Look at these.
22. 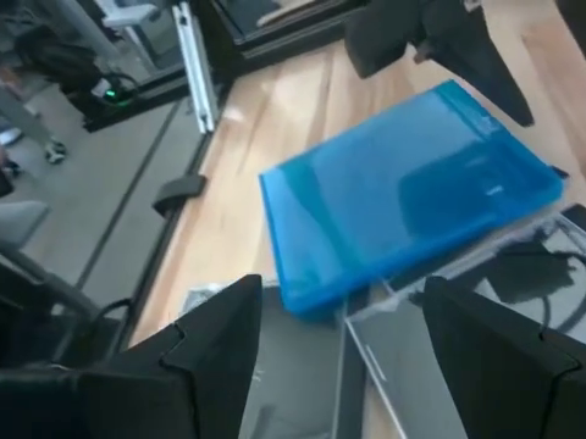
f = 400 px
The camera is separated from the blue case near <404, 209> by 24.4 cm.
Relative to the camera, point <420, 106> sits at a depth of 29.4 cm.
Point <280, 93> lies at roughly 44.3 cm from the camera.
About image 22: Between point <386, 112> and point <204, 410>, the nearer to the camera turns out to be point <204, 410>.
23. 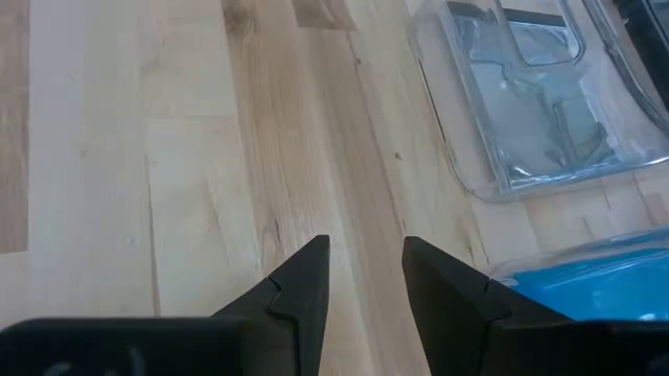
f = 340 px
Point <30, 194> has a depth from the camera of 13.4 cm.
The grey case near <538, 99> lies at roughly 26.5 cm from the camera.
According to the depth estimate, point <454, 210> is 20.4 cm from the camera.
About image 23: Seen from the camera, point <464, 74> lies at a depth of 24.3 cm.
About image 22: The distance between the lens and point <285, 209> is 28.8 cm.
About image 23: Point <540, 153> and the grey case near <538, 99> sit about 4.9 cm from each other.
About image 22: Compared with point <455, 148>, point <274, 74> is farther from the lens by 22.3 cm.
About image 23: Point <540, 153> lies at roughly 24.6 cm from the camera.
